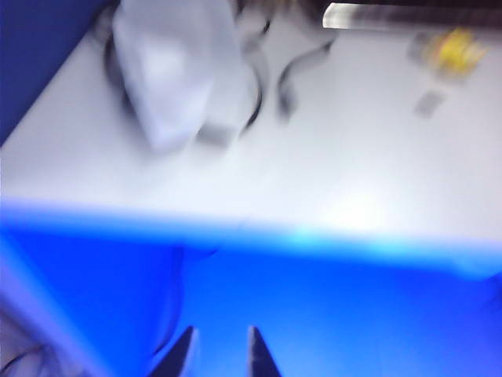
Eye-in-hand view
Relative to my fingers, the doll at 455,49 is on my right.
The scene depth at the doll at 455,49 is 0.374 m.
